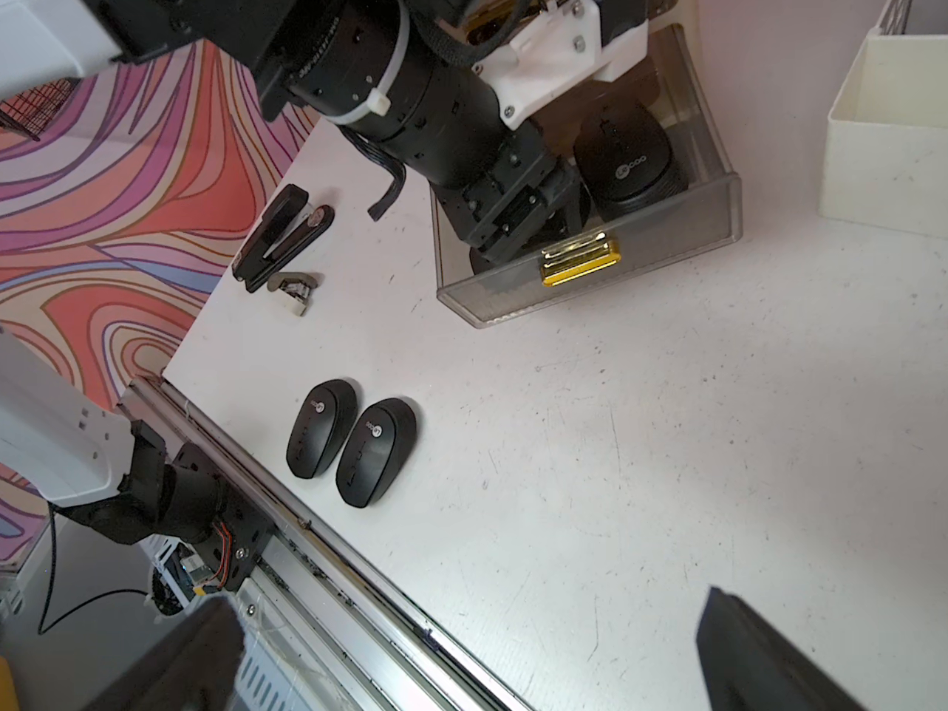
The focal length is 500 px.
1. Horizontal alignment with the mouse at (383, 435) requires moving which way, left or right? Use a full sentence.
To grasp the mouse at (383, 435), the jaws have to slide left.
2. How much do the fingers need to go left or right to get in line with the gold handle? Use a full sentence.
Relative to the jaws, the side-to-side position of the gold handle is 68 millimetres right.
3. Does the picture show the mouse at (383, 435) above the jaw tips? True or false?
True.
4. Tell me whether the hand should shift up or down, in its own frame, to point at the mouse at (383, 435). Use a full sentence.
In the end effector's frame, pointing straight at the mouse at (383, 435) requires the gripper to move down.
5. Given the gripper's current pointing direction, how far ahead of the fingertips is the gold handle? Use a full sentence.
Along the gripper's pointing direction, the gold handle lies ahead of the fingertips by 248 millimetres.
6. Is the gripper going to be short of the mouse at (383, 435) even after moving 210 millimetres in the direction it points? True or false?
true
